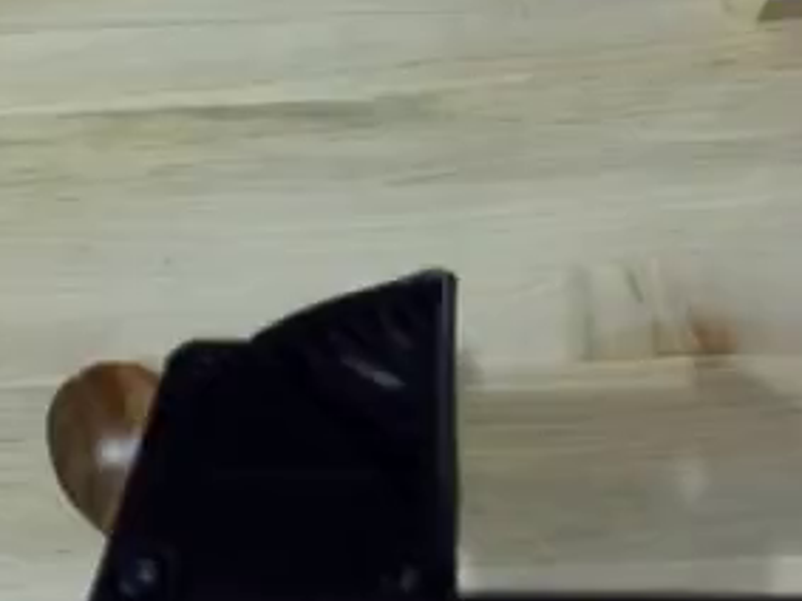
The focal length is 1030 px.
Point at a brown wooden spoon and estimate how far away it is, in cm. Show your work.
Position in the image: (103, 403)
Edge pixels: (70, 499), (115, 365)
Size in pixels = sqrt((115 - 70)^2 + (499 - 365)^2) = 141 px
Physical size ≈ 6.3 cm
Distance from the camera = focal length * physical size / size in pixels = 1030 * 6.3 / 141 = 46.0 cm
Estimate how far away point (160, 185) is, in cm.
51.9
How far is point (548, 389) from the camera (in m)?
0.488
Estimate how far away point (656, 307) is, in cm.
49.5
